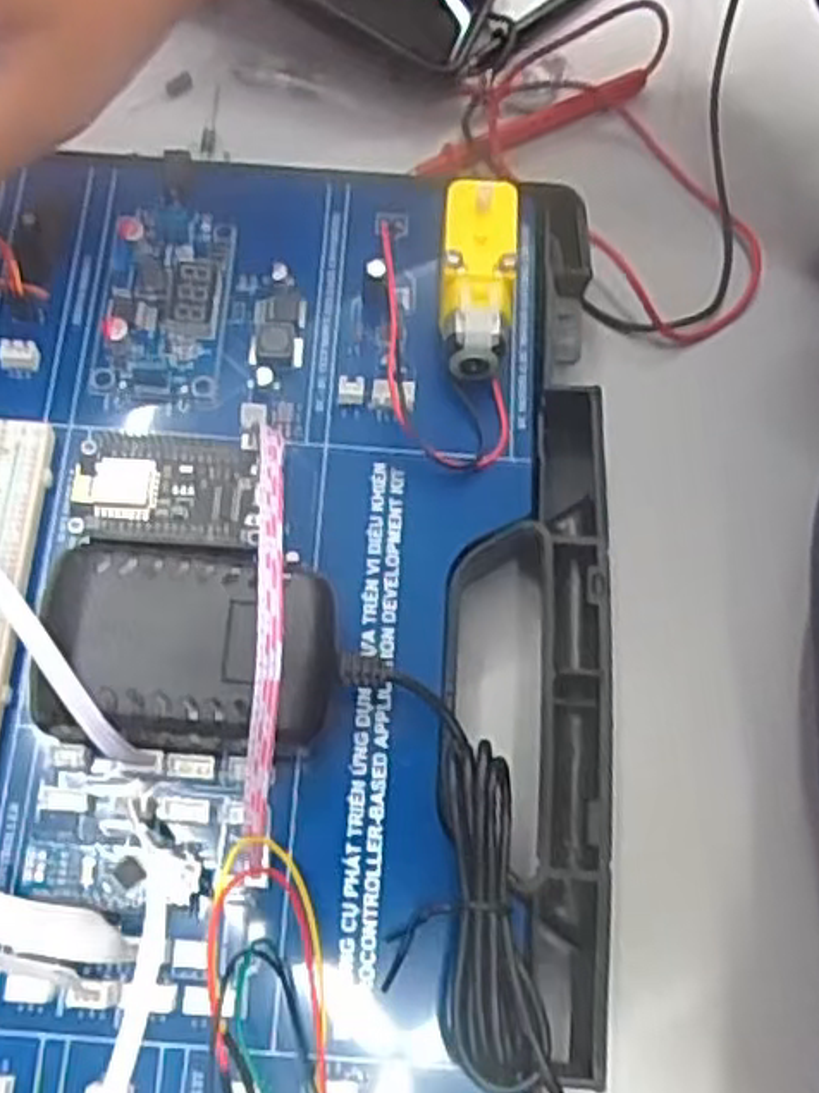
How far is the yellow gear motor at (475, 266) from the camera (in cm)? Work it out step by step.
Edge pixels: (484, 178), (472, 380)
Actual size ≈ 6.5 cm
Size in the image = sqrt((484 - 472)^2 + (380 - 178)^2) = 202 px
Focal length ≈ 1030 px
Distance from the camera = focal length * actual size / size in the image = 1030 * 6.5 / 202 = 33.1 cm
